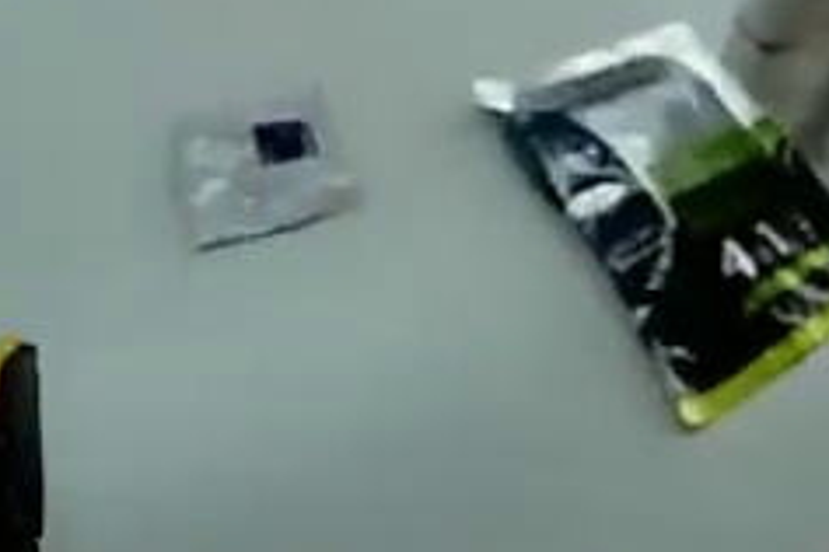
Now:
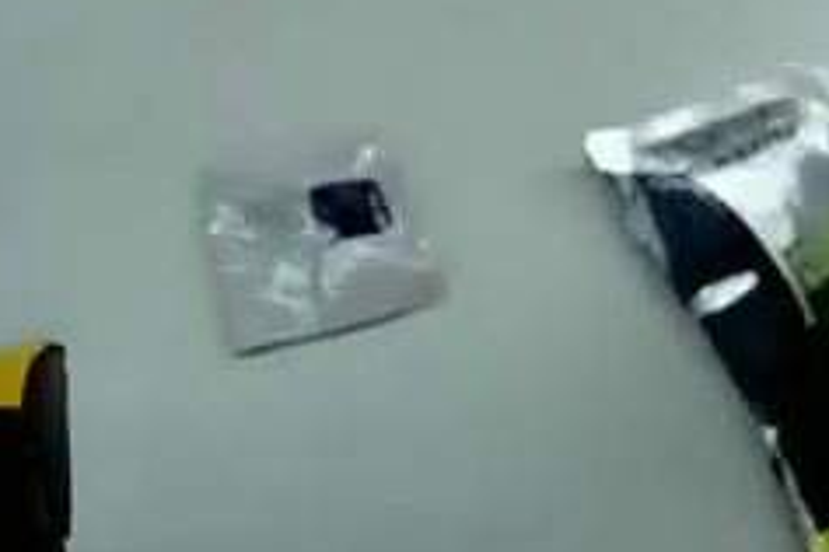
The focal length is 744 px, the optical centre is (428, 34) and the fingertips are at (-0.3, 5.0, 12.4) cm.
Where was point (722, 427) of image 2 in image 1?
[599, 310]
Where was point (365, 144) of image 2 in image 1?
[301, 92]
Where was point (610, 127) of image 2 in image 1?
[496, 76]
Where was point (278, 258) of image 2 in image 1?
[229, 178]
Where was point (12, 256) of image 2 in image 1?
out of view
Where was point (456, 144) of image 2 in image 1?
[374, 91]
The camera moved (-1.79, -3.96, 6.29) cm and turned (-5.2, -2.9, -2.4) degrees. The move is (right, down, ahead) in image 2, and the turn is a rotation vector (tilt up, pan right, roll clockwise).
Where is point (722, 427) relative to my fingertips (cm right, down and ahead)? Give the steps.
In image 1: (599, 310)
Lens distortion: too large to triangulate
Depth by eye ≈ 18.1 cm
Right of the camera ≈ 8.5 cm
Down from the camera ≈ 11.4 cm
From the fingertips = (right, down, depth) − fingertips = (8.5, 11.4, 18.1) − (-0.3, 5.0, 12.4) = (8.8, 6.4, 5.7) cm
Between the fingers? no
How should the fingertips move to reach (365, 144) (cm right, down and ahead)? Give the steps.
In image 1: (301, 92)
Lens distortion: small
Corrected for the turn = (301, 92) rotated by (5.2, 2.9, 2.4) degrees = (339, 20)
Disparity in y = 20 − 144 = -124 px
Pixels from centre = 20 − 34 = -14 px
Depth = (focal length × move down − pixels from centre × move ahead) ÷ disparity = (744 × (-3.96) − (-14) × 6.29) ÷ (-124) = (-2946.24 − (-88.06)) ÷ (-124) = -2858.18 ÷ (-124) = 23.0 cm
Right of the camera = (x − centre x) × depth ÷ focal length = (365 − 428) × 23.0 ÷ 744 = -1.9 cm
Down from the camera = (y − centre y) × depth ÷ focal length = (144 − 34) × 23.0 ÷ 744 = 3.4 cm
From the fingertips = (right, down, depth) − fingertips = (-1.9, 3.4, 23.0) − (-0.3, 5.0, 12.4) = (-1.6, -1.6, 10.6) cm
Between the fingers? no
